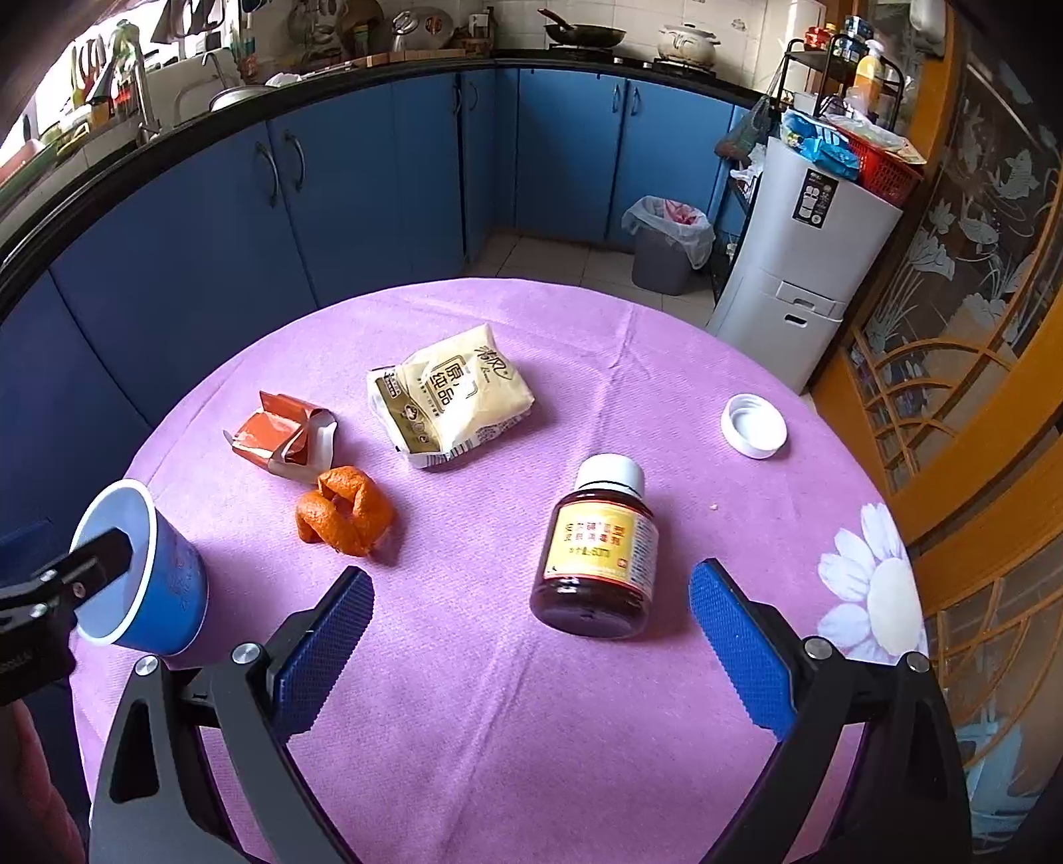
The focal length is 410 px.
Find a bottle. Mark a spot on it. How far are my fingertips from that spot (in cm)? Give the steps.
Where the fingertips would meet: at (535, 563), depth ≈ 12.9 cm
Bottle: at (598, 559), depth ≈ 12.9 cm
Forward = object depth − fingertip depth = 12.9 − 12.9 = 0.0 cm
Right of the fingertips ≈ 2.1 cm
Down from the fingertips ≈ -0.1 cm
Distance = √(forward² + right² + down²) = √(0.0² + 2.1² + (-0.1)²) = 2.1 cm
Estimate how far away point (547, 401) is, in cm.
22.6
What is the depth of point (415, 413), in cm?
19.7
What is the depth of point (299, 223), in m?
0.511
